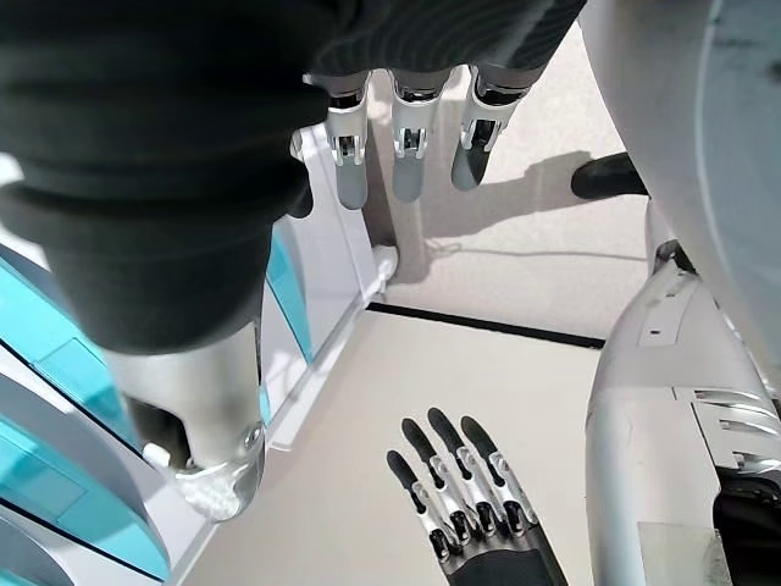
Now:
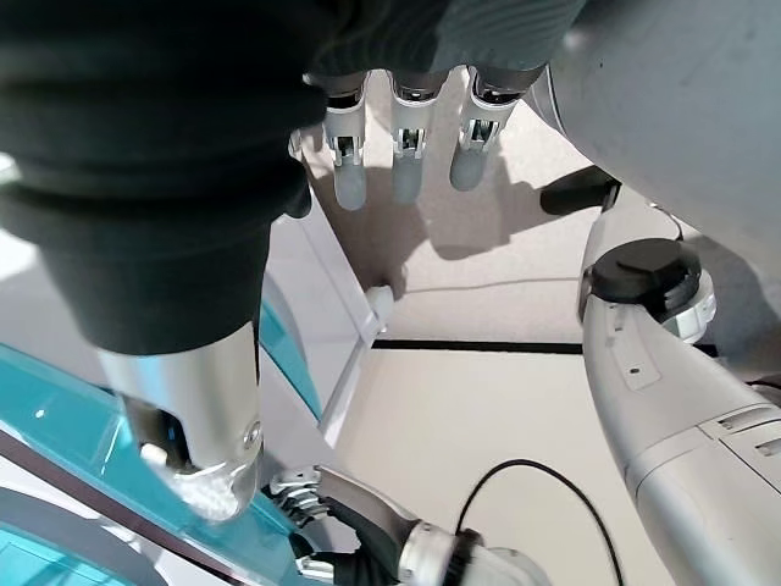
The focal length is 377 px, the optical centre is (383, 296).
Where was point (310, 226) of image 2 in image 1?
[330, 164]
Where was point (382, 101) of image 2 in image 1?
hidden
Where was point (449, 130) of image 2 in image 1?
hidden
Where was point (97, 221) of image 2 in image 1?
on the gripper
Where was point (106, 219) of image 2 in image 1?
on the gripper
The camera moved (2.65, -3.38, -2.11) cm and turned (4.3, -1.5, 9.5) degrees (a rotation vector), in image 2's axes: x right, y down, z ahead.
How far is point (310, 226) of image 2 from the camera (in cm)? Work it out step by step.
Match in image 1: (330, 164)
Lens distortion: small
With the camera's turn undone = (330, 164) rotated by (-4.3, 1.5, -9.5) degrees = (323, 205)
Parallax in y = 205 - 226 = -21 px
Pixels from centre = 205 - 296 = -91 px
Depth = (focal length × move down - pixels from centre × move ahead) / parallax = (377 × (-3.38) - (-91) × (-2.11)) / (-21) = (-1274.26 - 192.01) / (-21) = -1466.27 / (-21) = 69.8 cm
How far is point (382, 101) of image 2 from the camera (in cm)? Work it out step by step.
Match in image 1: hidden, so can't triangulate
Depth by eye ≈ 73.9 cm
